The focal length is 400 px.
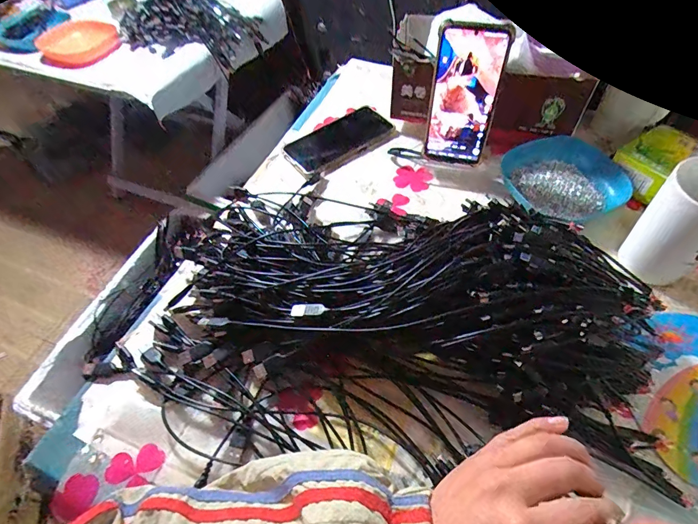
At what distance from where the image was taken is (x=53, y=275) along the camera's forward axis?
1.09 m

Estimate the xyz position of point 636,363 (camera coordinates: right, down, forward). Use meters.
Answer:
(0.251, 0.088, 0.345)

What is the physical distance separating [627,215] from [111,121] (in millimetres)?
1043

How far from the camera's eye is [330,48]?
45.41 inches

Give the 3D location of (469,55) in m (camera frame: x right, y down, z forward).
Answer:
(0.133, -0.226, 0.446)

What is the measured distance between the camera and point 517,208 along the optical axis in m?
0.39

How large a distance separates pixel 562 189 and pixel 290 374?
41.0 cm

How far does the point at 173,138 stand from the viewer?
0.92 m

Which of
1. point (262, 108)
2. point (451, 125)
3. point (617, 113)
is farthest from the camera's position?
point (262, 108)

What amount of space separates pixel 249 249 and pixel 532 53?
0.39 meters

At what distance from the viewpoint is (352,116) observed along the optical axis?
24.99 inches

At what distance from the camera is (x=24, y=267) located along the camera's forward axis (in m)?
1.08

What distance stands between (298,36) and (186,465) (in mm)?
1109

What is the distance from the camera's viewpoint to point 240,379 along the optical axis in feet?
1.29

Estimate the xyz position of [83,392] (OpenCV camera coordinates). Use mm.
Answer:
(-268, 132, 405)

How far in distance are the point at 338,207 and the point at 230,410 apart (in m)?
0.28

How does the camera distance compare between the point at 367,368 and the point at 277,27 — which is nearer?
the point at 367,368

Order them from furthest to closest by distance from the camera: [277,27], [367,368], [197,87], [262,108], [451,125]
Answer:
[262,108] → [277,27] → [197,87] → [451,125] → [367,368]

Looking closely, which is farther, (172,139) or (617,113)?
(172,139)

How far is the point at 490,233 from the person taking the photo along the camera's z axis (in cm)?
36.3

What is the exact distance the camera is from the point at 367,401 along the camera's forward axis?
378 mm

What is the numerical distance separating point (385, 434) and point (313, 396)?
76mm

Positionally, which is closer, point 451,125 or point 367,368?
point 367,368
